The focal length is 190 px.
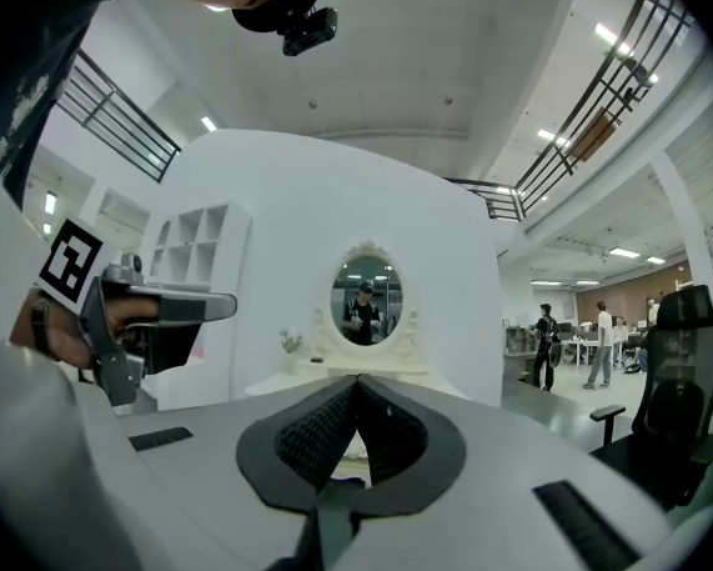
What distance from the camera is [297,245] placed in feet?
4.163

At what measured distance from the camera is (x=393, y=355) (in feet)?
3.361

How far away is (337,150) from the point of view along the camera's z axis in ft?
4.779

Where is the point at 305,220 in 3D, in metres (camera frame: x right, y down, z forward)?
(-0.373, -0.475, 1.308)

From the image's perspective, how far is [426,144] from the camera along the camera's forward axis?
4250 millimetres

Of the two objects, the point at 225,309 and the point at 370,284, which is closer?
the point at 225,309

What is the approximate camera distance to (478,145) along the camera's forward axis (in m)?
3.615

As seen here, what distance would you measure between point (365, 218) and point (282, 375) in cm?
112.2

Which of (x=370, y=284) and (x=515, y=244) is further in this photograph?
(x=515, y=244)

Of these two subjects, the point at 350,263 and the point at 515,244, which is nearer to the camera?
the point at 350,263

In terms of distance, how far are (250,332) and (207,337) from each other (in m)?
0.282

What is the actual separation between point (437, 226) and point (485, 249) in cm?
36.1

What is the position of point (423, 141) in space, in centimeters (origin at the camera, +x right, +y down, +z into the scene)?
(183.1, -386.4, 420.8)

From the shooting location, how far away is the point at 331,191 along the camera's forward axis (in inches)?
52.83

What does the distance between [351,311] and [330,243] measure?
1.574 ft

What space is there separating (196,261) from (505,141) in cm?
565.5

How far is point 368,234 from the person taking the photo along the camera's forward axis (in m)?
1.222

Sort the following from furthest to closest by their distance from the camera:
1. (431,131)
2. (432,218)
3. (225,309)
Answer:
(431,131), (432,218), (225,309)

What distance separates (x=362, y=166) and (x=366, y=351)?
1.378 metres

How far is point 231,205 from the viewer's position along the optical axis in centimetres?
117.3

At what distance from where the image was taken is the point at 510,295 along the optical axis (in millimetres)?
3329

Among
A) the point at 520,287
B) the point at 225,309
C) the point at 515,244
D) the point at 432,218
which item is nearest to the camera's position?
the point at 225,309

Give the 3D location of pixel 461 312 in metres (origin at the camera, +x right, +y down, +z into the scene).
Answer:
(0.632, 0.166, 1.051)
